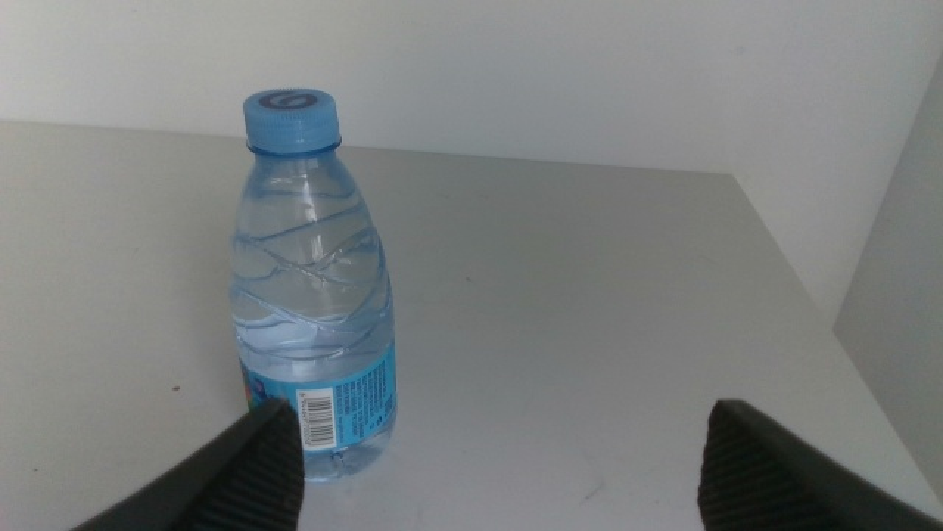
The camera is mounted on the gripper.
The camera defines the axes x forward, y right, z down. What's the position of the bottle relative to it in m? (0.242, -0.055, 0.007)
